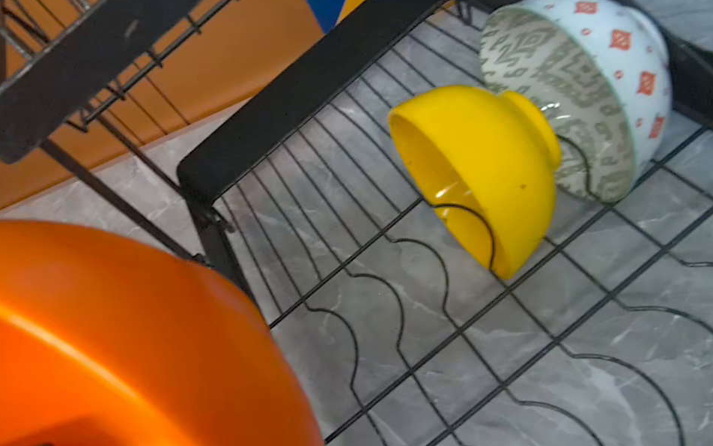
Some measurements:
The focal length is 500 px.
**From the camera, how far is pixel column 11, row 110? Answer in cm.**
14.7

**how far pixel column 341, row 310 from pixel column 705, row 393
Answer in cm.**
20.9

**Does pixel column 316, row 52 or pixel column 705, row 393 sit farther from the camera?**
pixel column 316, row 52

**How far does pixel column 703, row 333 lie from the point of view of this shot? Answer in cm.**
26.1

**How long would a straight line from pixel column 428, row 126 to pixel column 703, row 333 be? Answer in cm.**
16.9

